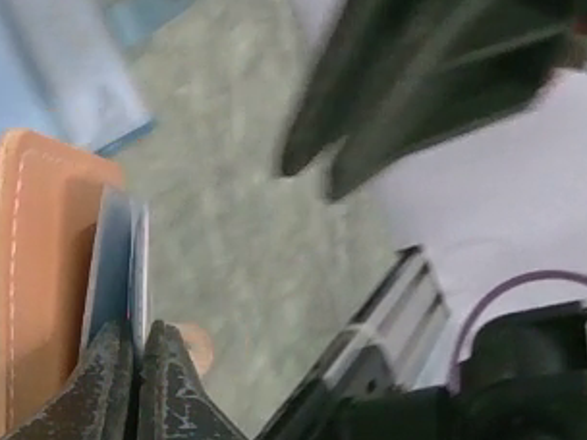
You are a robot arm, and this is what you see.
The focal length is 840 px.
- sensor-to-surface at (321, 292) distance (cm): 53.7
- more remote of the surface at (163, 276) and the surface at (246, 302): surface at (246, 302)
- the surface at (62, 230) to the surface at (246, 302) dist (cm): 32.4
- distance camera to the surface at (33, 60) (cm): 32.7
- the surface at (263, 423) depth value (cm): 42.2
- depth at the surface at (62, 230) (cm): 12.3
- the surface at (477, 317) depth (from camera) (cm): 71.8
- line length the surface at (33, 60) to the surface at (263, 423) (cm): 21.2
